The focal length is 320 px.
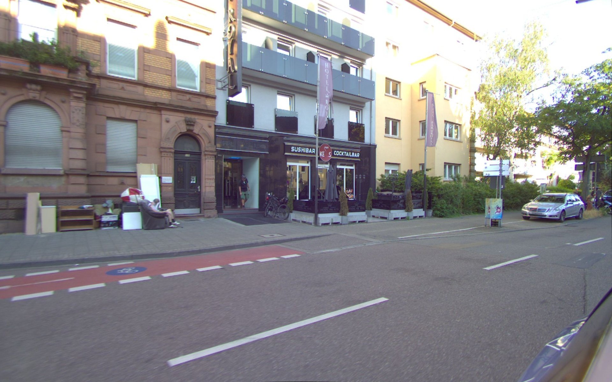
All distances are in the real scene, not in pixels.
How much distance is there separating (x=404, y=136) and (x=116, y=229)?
1937cm

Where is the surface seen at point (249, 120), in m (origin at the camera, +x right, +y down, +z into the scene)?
(-2.62, -3.24, 15.81)

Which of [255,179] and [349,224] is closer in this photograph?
[349,224]

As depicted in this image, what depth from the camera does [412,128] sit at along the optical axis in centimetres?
2390

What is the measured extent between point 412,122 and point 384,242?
16.5 meters

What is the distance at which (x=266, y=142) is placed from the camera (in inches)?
647

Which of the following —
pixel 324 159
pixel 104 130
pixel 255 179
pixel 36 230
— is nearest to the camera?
pixel 36 230

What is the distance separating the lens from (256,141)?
16.2m

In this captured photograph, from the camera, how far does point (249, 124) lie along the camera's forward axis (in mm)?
15840

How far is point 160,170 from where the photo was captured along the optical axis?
1355 centimetres

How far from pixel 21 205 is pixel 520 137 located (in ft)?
97.2

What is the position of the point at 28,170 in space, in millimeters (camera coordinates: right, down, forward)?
(-8774, -521, 10149)

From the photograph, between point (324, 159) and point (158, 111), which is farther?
point (324, 159)

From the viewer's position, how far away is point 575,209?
17666mm

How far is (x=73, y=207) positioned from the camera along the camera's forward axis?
34.8ft

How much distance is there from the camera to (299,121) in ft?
58.5

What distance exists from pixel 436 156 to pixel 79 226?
20.9 meters

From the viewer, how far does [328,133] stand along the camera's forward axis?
19.0m

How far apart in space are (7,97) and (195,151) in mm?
6462

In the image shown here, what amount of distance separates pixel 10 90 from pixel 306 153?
1238cm

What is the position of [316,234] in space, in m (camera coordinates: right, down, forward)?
(0.52, 1.56, 10.87)

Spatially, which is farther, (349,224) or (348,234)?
(349,224)

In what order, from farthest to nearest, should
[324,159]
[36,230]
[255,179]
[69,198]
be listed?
[324,159], [255,179], [69,198], [36,230]
